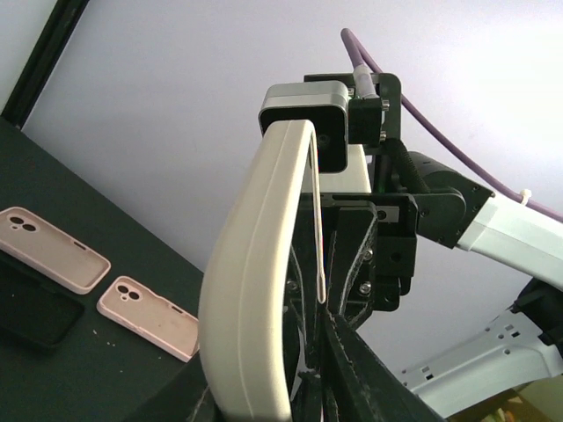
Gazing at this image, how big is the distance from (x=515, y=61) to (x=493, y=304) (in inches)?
18.12

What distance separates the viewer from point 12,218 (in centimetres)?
45.7

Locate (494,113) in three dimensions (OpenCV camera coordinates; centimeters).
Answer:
(37.6, -17.7, 60.6)

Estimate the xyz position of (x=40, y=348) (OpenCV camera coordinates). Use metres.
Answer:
(-0.252, 0.140, 0.354)

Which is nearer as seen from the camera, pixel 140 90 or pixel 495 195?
pixel 495 195

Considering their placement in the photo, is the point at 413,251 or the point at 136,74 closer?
the point at 413,251

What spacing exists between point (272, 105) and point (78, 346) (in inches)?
14.64

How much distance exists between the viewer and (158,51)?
0.635 meters

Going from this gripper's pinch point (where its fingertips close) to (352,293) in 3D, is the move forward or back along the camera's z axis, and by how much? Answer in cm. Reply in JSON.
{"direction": "forward", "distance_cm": 9.1}

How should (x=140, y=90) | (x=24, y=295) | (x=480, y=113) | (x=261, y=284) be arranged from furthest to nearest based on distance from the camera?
(x=140, y=90)
(x=480, y=113)
(x=24, y=295)
(x=261, y=284)

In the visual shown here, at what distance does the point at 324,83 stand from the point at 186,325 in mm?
447

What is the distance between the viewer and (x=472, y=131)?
2.023 feet

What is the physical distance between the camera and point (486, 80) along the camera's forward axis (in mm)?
594

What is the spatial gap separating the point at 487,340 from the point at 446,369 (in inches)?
2.21

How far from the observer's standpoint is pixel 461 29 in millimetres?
577

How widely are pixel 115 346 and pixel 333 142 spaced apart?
0.385 m

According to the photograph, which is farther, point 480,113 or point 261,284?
point 480,113

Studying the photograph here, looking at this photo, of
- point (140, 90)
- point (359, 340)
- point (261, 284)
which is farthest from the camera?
point (140, 90)

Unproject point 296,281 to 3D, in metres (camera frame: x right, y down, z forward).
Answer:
(0.006, 0.030, 0.153)

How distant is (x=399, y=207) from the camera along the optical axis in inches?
7.89

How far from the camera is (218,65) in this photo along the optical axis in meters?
0.632

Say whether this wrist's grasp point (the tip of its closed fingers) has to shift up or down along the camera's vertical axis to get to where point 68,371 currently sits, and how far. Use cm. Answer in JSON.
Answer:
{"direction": "down", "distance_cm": 13.2}

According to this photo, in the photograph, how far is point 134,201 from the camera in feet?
2.336

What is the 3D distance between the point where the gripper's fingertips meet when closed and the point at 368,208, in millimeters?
102

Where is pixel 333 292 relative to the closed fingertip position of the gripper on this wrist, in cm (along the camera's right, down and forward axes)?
(2.1, 0.0, 5.1)

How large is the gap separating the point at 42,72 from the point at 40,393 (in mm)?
588

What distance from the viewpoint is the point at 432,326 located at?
719 mm
